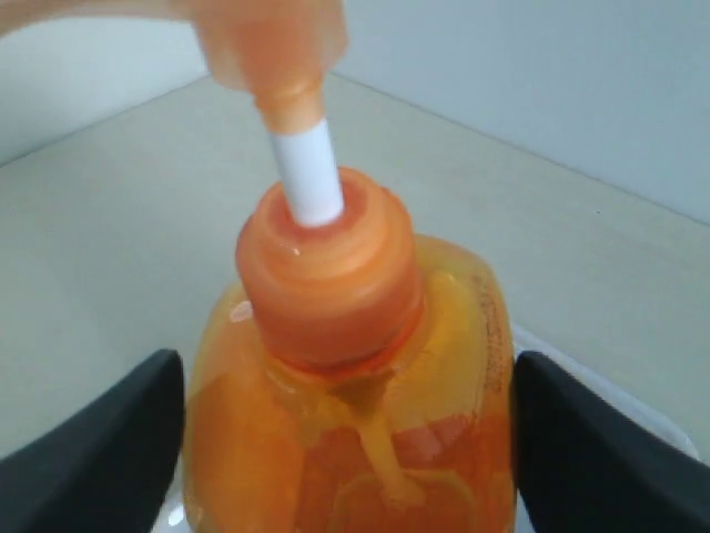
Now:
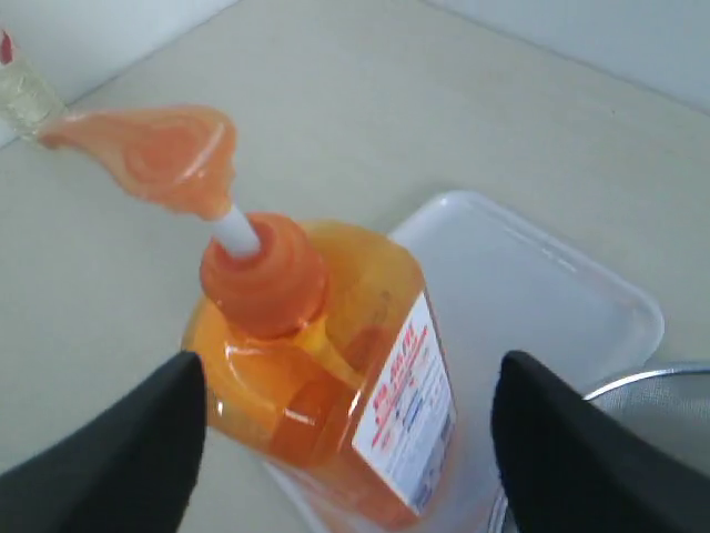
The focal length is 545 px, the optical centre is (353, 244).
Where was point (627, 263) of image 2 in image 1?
[640, 383]
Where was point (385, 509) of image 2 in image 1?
out of view
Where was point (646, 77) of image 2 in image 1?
[626, 183]
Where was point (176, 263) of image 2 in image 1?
[83, 363]
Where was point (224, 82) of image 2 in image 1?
[170, 160]
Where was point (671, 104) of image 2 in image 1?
[655, 213]
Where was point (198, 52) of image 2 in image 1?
[142, 129]
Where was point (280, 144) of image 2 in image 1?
[229, 228]
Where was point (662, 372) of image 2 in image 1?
out of view
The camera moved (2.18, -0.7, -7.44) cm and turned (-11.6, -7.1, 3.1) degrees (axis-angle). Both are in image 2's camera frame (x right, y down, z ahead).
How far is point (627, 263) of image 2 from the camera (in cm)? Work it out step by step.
In image 1: (640, 383)
Lens distortion: small
With the camera's turn undone = (640, 383) rotated by (11.6, 7.1, -3.1) degrees = (727, 258)
Disparity in x = 727 - 627 = 100 px
Pixels from centre = 727 - 353 = 374 px
Depth = (focal length × move right - pixels from centre × move ahead) / disparity = (545 × 2.18 - 374 × (-7.44)) / 100 = (1188.1 - (-2782.56)) / 100 = 3970.66 / 100 = 39.7 cm
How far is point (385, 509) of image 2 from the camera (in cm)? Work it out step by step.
In image 1: out of view, so can't triangulate
Depth by eye ≈ 27.4 cm
